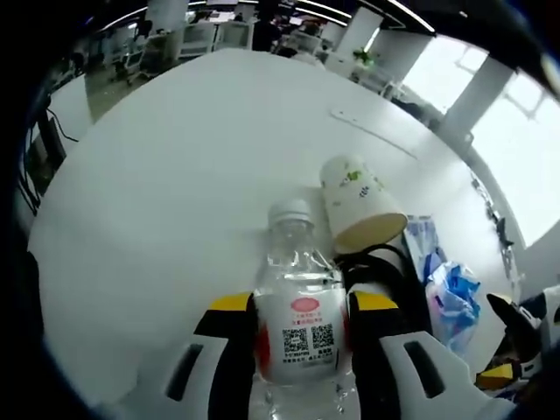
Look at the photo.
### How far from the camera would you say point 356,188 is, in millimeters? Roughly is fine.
About 146 mm from the camera.

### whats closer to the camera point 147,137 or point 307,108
The closer one is point 147,137.

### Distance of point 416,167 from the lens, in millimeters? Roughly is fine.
Close to 371 mm.

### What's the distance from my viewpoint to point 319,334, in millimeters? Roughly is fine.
Approximately 74 mm.

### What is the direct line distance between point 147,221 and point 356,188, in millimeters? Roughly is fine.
It comes to 182 mm.

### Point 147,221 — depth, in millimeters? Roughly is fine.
Its depth is about 122 mm.

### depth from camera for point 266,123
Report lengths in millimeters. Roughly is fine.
248 mm.

